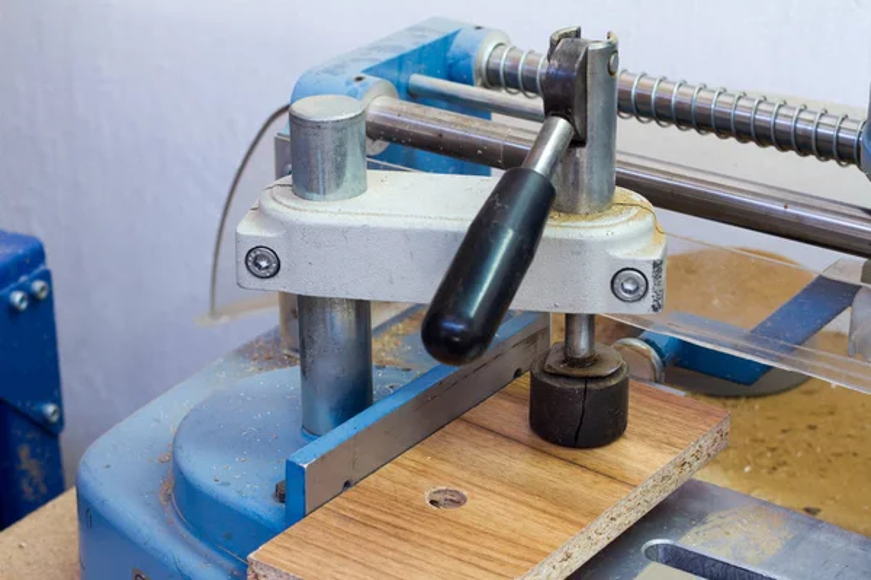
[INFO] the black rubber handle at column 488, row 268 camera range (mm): 932
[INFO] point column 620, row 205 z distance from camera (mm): 1052
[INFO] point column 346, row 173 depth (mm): 1066
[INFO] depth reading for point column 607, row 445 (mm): 1113
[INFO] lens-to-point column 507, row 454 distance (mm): 1108
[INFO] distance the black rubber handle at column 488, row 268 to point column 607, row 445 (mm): 218
